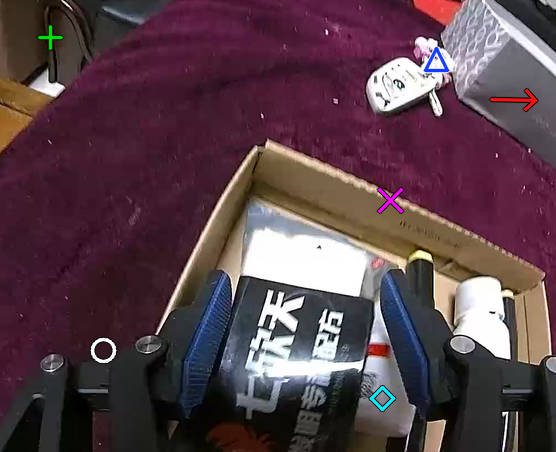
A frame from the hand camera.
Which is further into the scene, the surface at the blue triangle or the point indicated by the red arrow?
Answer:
The surface at the blue triangle is the farther one.
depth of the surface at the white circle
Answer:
I'd say 11.5 cm.
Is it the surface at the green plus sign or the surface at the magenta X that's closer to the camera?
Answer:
The surface at the magenta X sits closer.
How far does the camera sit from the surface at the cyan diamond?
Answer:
I'd say 10.9 cm.
